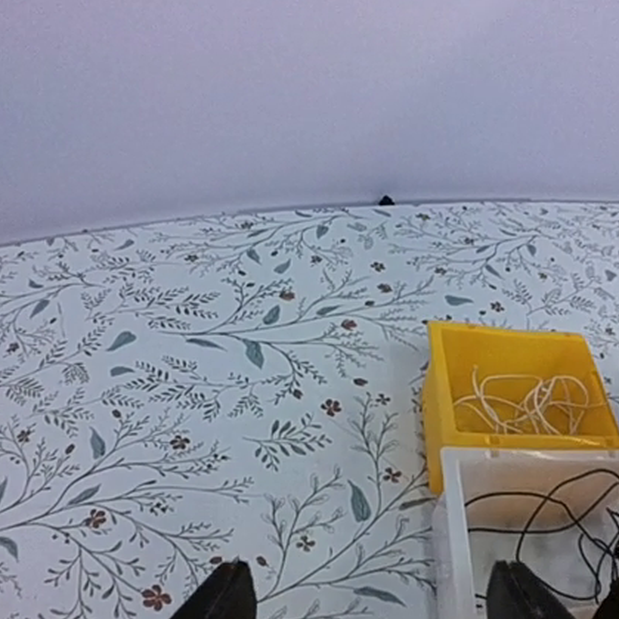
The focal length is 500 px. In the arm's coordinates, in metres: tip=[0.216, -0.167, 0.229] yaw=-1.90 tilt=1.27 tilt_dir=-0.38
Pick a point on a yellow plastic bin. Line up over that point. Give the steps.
Yellow plastic bin: pixel (501, 352)
Spot straight below the gripper: below the picture
Gap right in the picture ≈ 0.135 m
Gap up in the picture ≈ 0.251 m
Picture right, in the arm's axes = (cos(yaw), sin(yaw)) = (cos(-1.90), sin(-1.90)) = (-0.323, -0.946)
Picture up, in the arm's axes = (-sin(yaw), cos(yaw)) = (0.946, -0.323)
Move = gap right × picture right + gap up × picture up = 0.135 × (-0.323, -0.946) + 0.251 × (0.946, -0.323) = (0.194, -0.209) m
Goal = tip + move = (0.216, -0.167) + (0.194, -0.209) = (0.410, -0.376) m
Length of the move = √(0.194² + (-0.209)²) = 0.285 m
Lined up before moving (within 0.02 m)? 0.285 ≥ 0.02, so no
